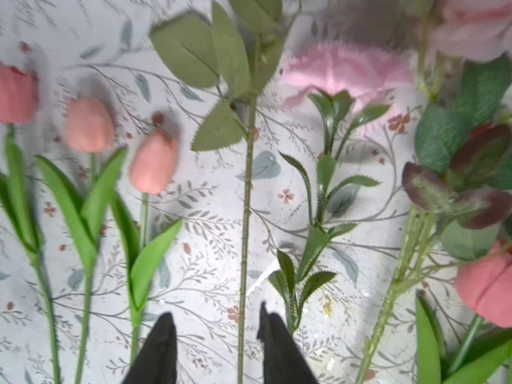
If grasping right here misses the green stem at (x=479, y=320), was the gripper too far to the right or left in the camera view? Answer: left
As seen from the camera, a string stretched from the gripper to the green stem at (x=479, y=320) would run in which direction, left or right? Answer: right
